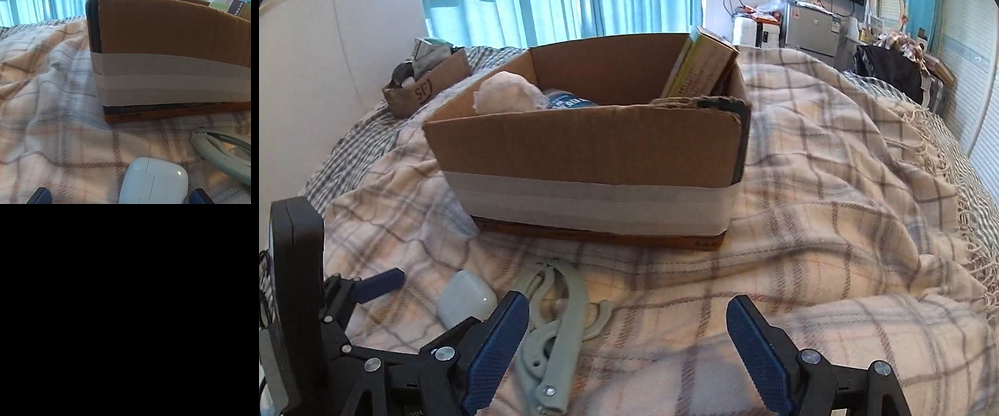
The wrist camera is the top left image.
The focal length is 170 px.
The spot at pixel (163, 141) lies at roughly 14.6 cm from the camera.
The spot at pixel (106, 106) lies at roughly 14.9 cm from the camera.
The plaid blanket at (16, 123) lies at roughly 16.3 cm from the camera.
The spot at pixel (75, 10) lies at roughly 199.5 cm from the camera.
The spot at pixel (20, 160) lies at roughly 13.1 cm from the camera.
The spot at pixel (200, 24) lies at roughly 10.7 cm from the camera.
